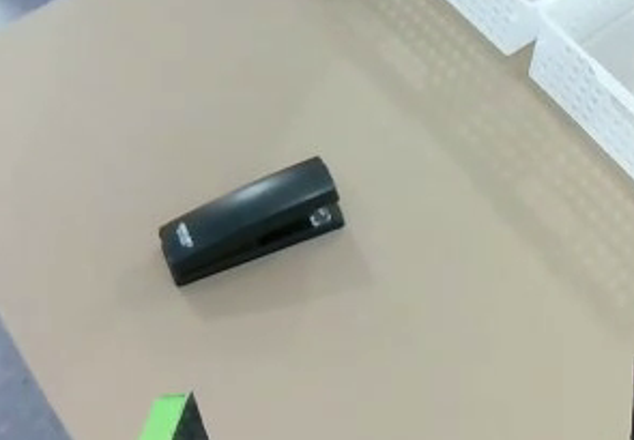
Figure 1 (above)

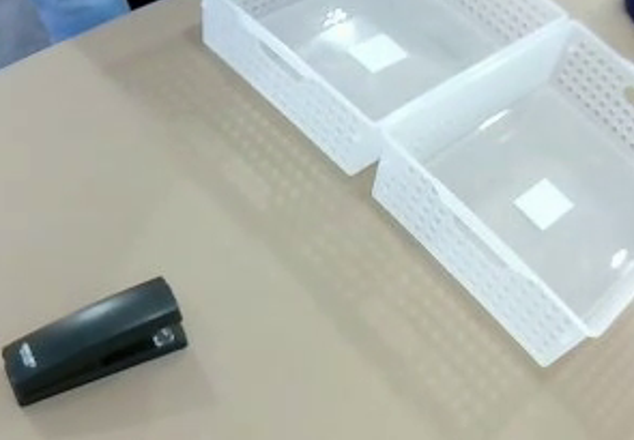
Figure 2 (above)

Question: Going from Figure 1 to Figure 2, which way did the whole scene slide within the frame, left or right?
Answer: Left

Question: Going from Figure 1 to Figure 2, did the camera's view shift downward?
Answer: No

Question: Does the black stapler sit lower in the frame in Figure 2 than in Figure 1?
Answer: Yes

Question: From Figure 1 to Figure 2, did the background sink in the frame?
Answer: Yes

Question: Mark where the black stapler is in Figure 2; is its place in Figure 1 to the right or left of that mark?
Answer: Right

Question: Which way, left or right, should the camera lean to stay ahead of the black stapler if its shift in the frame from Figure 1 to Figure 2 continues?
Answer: Left

